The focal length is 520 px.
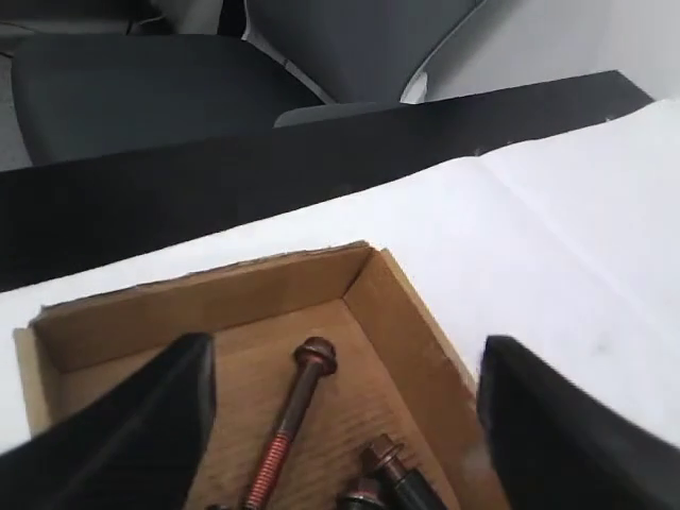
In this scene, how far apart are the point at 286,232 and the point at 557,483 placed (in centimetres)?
23.8

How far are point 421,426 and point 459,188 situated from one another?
19.1cm

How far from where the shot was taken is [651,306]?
0.365 m

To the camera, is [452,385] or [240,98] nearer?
[452,385]

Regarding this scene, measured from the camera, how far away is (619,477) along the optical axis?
0.214ft

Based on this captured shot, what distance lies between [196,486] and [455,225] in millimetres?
294

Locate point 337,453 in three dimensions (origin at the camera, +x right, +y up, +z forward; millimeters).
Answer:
(-1, -92, 221)

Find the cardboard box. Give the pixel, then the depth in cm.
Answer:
(404, 308), 24.0 cm

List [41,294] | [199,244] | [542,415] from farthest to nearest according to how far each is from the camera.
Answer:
1. [199,244]
2. [41,294]
3. [542,415]

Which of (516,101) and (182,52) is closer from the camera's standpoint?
(516,101)

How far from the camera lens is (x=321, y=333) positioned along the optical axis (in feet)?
0.838

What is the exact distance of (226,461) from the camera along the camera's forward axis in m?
0.093

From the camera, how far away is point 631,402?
300 mm

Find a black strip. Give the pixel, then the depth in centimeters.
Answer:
(211, 169), 30.8 centimeters

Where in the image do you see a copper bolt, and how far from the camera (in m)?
(292,419), 0.213 m

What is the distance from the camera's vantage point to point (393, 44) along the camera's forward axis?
0.727m

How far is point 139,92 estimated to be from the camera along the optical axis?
2.530ft

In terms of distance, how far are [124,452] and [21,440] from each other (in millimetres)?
146

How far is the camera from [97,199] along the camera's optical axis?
266mm

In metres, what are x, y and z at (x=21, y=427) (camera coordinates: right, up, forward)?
(-0.113, -0.069, 0.187)
